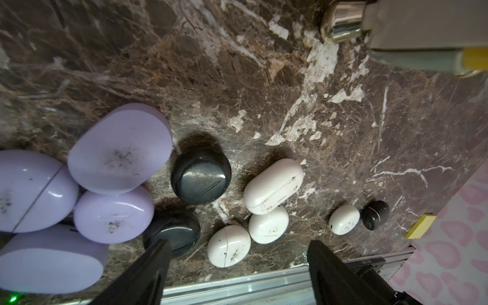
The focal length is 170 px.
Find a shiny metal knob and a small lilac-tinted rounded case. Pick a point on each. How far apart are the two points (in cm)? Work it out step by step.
Shiny metal knob: at (343, 16), depth ≈ 11.8 cm
Small lilac-tinted rounded case: at (112, 218), depth ≈ 11.8 cm
Gap across the image ≈ 20.7 cm
Depth gap = 11.8 - 11.8 = 0.0 cm
Total distance = sqrt(gap across the image^2 + depth gap^2) = sqrt(20.7^2 + 0.0^2) = 20.7 cm
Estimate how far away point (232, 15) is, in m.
0.111
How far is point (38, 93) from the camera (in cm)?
9.4
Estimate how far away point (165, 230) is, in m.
0.142
